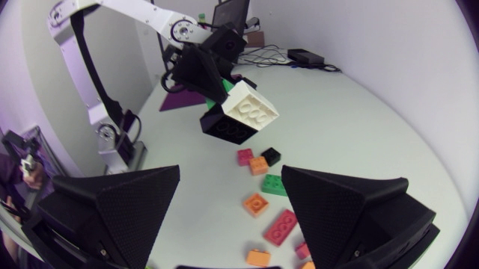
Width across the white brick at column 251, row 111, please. Side to side, the width of the white brick at column 251, row 111 is about 3.4 cm.
